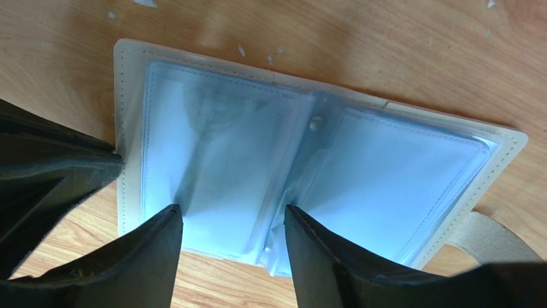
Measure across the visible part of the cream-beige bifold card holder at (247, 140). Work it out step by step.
Physical size ~ 17.2 cm
Edge pixels: (116, 137), (484, 221)
Size in the image = sqrt((484 - 116)**2 + (221 - 137)**2) = 377 px
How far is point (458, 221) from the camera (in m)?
0.147
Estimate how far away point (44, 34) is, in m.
0.118
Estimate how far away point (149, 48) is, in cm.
11.6
